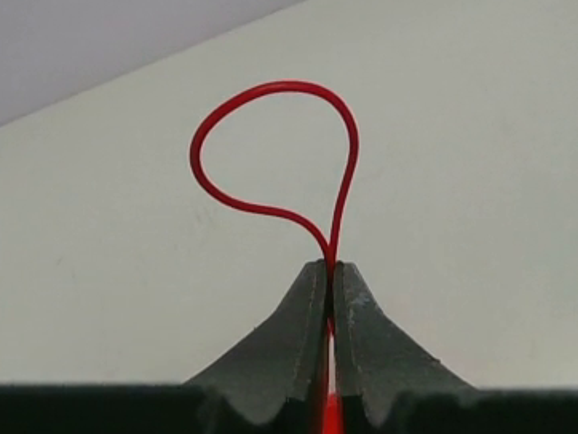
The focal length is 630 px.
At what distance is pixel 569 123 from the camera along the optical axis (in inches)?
23.62

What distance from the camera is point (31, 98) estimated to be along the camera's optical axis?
2.514 ft

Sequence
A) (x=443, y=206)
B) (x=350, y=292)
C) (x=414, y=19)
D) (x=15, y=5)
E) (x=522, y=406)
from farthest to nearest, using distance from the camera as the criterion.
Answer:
(x=414, y=19) > (x=15, y=5) > (x=443, y=206) > (x=350, y=292) > (x=522, y=406)

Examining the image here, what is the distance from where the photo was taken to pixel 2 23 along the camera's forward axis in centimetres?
66.5

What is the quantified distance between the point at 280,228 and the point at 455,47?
27.6cm

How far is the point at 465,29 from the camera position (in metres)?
0.68

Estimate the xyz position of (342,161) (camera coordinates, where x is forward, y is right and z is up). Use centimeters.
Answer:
(65.0, 5.6, 5.7)

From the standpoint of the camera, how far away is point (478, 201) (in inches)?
23.36

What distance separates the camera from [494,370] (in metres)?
0.53

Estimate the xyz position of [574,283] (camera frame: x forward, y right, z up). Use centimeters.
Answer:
(54.0, 25.4, -5.9)

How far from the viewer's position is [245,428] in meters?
0.04

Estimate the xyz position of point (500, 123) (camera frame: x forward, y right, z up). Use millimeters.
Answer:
(619, 215, 95)

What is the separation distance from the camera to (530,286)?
55.0cm

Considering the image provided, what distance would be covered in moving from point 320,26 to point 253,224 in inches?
10.01

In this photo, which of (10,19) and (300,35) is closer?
(10,19)

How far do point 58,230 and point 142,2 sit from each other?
26.6cm

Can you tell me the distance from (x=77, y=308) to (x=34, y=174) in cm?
18.4

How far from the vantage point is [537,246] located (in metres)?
0.56

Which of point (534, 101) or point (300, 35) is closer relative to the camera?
point (534, 101)

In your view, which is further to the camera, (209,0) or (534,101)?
(209,0)

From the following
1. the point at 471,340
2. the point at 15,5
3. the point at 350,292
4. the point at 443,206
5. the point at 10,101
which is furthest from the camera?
the point at 10,101

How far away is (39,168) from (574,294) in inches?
23.41

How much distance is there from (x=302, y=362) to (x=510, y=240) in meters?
0.53
